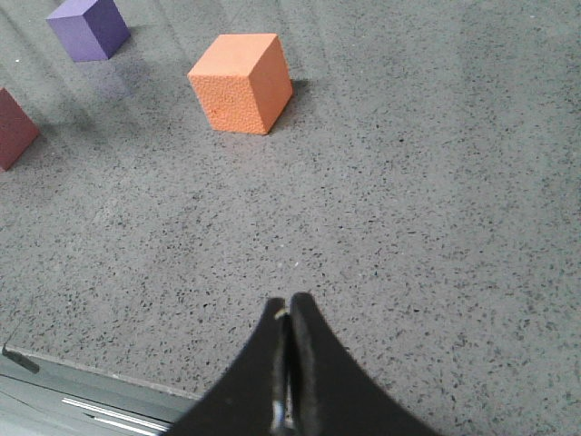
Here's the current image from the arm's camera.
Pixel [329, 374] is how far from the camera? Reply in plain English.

Estimated at 7.7 centimetres.

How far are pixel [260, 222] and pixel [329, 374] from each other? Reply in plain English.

That's roughly 25.1 centimetres.

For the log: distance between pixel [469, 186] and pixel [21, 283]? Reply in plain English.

That's roughly 33.5 centimetres.

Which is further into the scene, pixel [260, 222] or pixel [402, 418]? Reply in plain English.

Pixel [260, 222], it's more distant.

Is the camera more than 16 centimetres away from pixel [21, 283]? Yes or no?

Yes.

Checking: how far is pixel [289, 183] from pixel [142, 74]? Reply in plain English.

My estimate is 27.7 centimetres.

